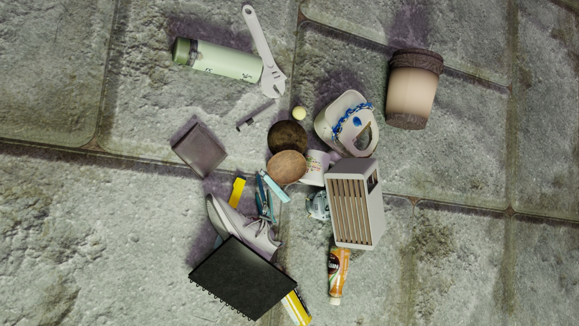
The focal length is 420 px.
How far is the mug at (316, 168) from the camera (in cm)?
120.2
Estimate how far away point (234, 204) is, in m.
1.094
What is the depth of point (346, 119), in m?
1.188
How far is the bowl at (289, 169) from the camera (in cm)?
116.6
